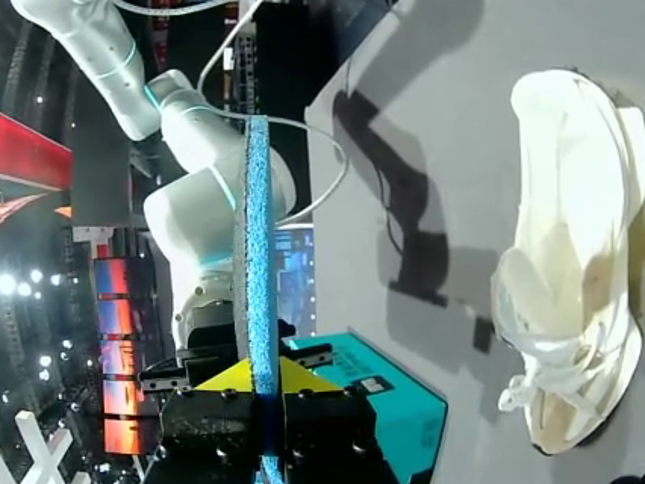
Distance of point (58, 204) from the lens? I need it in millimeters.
approx. 4436mm

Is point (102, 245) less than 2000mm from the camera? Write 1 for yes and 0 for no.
0

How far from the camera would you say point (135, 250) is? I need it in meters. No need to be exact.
approx. 5.33m

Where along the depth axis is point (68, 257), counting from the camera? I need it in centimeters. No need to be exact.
approx. 479cm

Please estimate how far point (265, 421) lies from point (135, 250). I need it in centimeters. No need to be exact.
approx. 630cm

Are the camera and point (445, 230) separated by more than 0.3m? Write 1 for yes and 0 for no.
1

